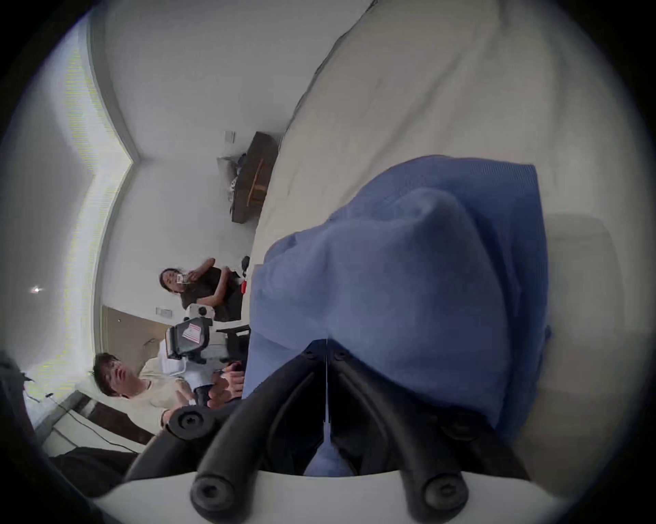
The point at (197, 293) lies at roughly 1241mm from the camera.
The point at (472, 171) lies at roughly 66mm from the camera.
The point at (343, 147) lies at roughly 209mm from the camera.
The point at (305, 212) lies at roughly 280mm from the camera.
